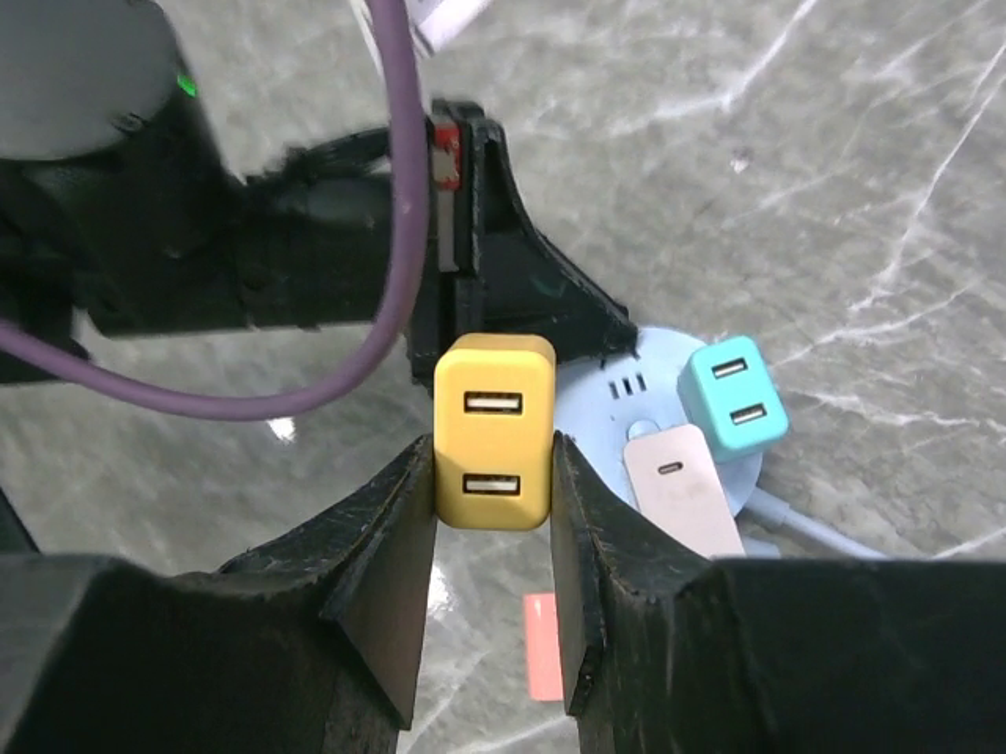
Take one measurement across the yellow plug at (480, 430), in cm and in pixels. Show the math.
True size ≈ 2.5 cm
Opposite edges: (434, 429), (552, 433)
Size in the image = sqrt((552 - 434)^2 + (433 - 429)^2) = 118 px
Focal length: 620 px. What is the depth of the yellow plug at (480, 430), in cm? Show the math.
Depth = focal length * true size / size in the image = 620 * 2.5 / 118 = 13.1 cm
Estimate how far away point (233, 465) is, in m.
0.328
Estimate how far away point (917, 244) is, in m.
0.301
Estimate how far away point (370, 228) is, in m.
0.199
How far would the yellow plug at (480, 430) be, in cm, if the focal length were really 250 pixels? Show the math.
Depth = focal length * true size / size in the image = 250 * 2.5 / 118 = 5.3 cm
